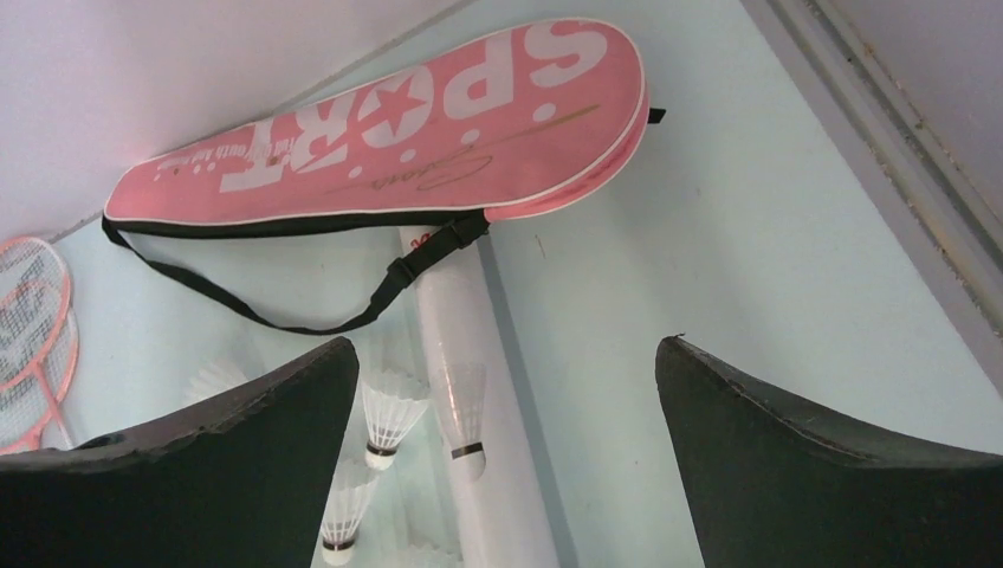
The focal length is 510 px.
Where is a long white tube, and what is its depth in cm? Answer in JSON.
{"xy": [506, 539], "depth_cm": 35.1}
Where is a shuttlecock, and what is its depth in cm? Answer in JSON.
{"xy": [458, 383], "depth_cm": 38.0}
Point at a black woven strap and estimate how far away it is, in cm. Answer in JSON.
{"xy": [454, 237], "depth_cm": 40.3}
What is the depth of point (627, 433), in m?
0.387
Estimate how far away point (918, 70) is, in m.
0.384
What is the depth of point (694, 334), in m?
0.390
